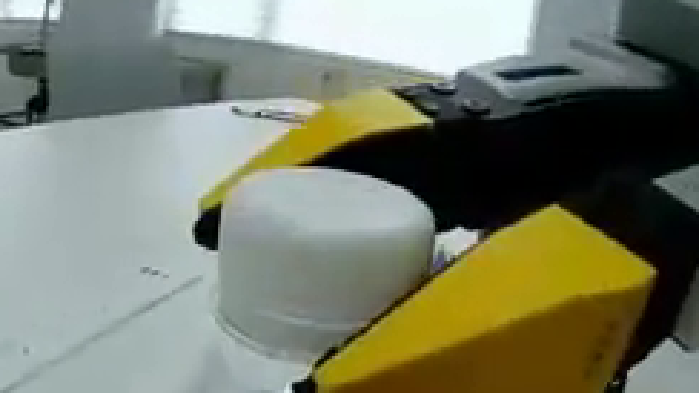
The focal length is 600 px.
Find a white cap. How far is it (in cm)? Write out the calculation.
Position in the image: (322, 248)
Endpoints: (219, 263), (431, 263)
Size in the image = 431 - 219 = 212 px
Physical size ≈ 3.0 cm
Distance = focal length · physical size / size in the image = 600 · 3.0 / 212 = 8.5 cm
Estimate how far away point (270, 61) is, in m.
2.55
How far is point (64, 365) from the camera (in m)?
0.36
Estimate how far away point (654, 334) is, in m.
0.09
